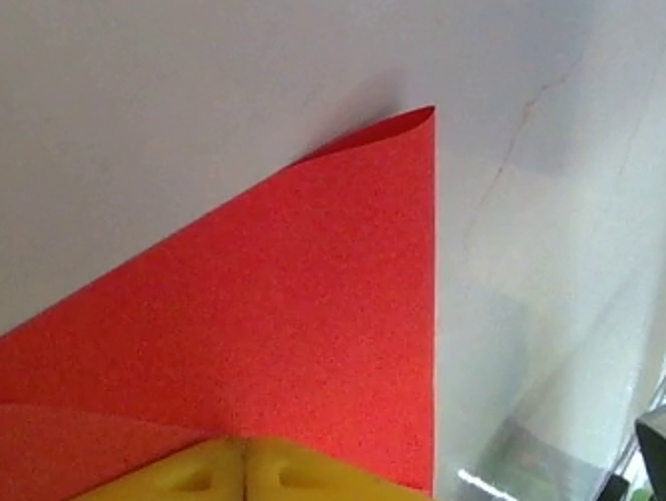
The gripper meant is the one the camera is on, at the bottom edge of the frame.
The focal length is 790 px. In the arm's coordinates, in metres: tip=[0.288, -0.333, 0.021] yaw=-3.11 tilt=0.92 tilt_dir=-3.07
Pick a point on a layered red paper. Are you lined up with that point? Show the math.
Layered red paper: pixel (278, 318)
Spot straight below the gripper: (223, 466)
Offset right in the picture: about 0.007 m
Offset up in the picture: about 0.019 m
Picture right, in the arm's axes = (cos(yaw), sin(yaw)) = (cos(-3.11), sin(-3.11)) = (-1.000, -0.032)
Picture up, in the arm's axes = (-sin(yaw), cos(yaw)) = (0.032, -1.000)
Move = offset right * picture right + offset up * picture up = 0.007 * (-1.000, -0.032) + 0.019 * (0.032, -1.000) = (-0.006, -0.019) m
New position = tip + move = (0.288, -0.333) + (-0.006, -0.019) = (0.282, -0.352) m
Length of the move = sqrt((-0.006)^2 + (-0.019)^2) = 0.01992 m
Lined up (within 0.02 m)? 0.01992 < 0.02, so yes
